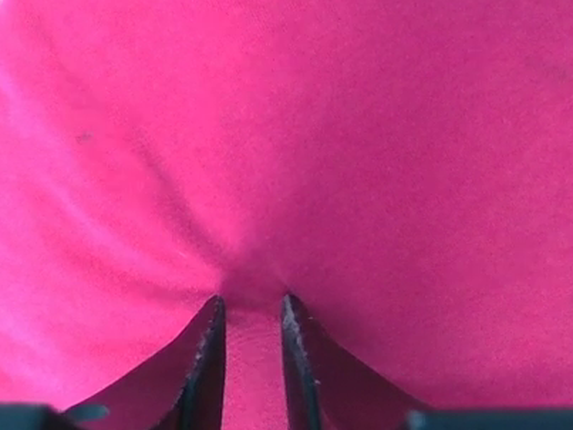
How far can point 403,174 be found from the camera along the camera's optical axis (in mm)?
132

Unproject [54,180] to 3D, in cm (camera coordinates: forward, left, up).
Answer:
(15.5, 6.7, 1.0)

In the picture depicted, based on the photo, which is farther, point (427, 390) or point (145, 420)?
point (427, 390)

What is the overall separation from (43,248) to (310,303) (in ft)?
0.272

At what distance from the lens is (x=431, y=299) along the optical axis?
0.134m

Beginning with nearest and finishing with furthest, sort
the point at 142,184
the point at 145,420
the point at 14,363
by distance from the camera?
the point at 145,420 → the point at 142,184 → the point at 14,363

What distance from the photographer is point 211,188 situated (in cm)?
14.3

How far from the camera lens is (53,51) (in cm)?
15.1

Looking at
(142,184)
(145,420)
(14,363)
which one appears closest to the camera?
(145,420)

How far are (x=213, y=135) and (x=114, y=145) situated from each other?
0.029 metres

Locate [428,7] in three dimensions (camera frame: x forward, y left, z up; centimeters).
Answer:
(12.4, -3.1, 4.5)

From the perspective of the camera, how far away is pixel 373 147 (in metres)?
0.133

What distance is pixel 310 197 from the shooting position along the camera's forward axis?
0.452 ft

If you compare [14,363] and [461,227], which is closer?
[461,227]

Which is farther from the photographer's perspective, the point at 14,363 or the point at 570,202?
the point at 14,363

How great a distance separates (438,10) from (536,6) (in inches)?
0.78

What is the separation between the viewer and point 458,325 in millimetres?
134

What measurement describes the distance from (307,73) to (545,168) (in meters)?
0.058

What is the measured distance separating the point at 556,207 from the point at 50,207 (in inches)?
5.23

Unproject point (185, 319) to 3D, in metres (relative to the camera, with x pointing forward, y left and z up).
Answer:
(0.152, 0.028, -0.029)

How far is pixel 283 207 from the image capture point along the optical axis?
0.139 meters

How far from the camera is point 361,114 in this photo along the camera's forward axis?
13.2cm

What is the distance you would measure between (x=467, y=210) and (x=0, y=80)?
132mm
